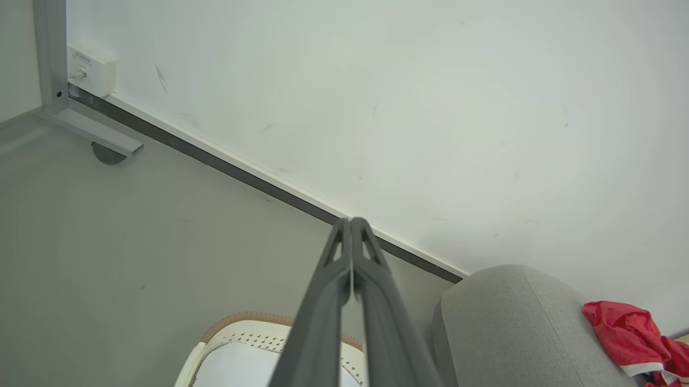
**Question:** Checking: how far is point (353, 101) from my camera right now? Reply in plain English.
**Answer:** I'd estimate 0.615m.

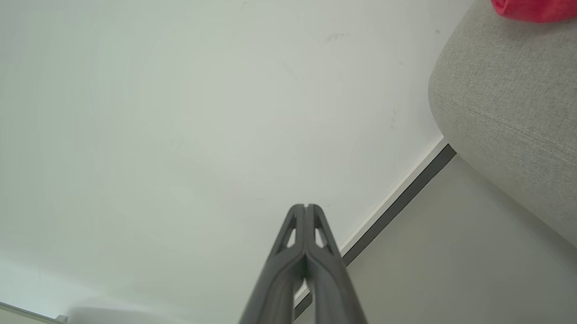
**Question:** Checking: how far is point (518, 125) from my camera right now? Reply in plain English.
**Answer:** I'd estimate 0.224m.

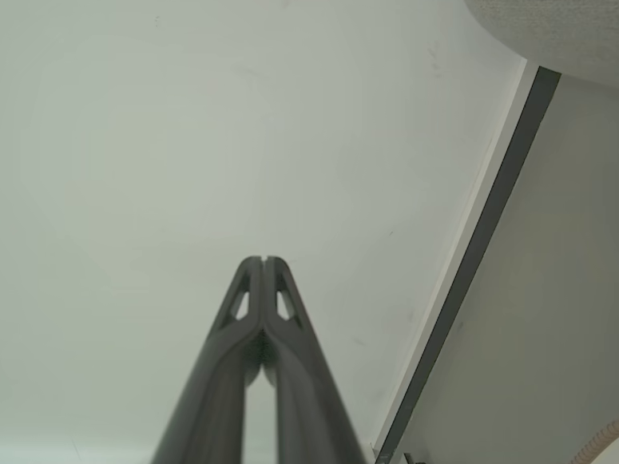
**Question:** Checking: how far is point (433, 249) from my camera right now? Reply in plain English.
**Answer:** I'd estimate 0.783m.

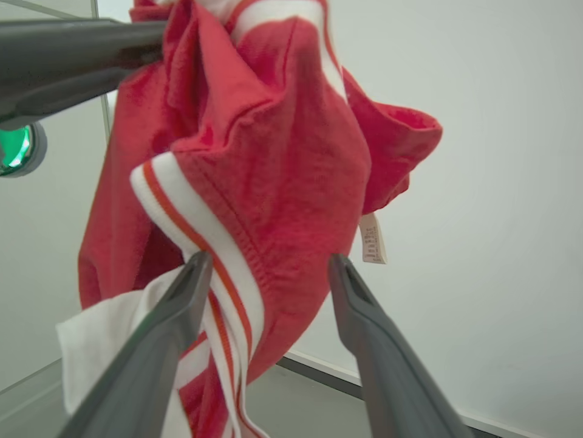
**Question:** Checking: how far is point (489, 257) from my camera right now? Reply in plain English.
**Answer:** I'd estimate 0.556m.

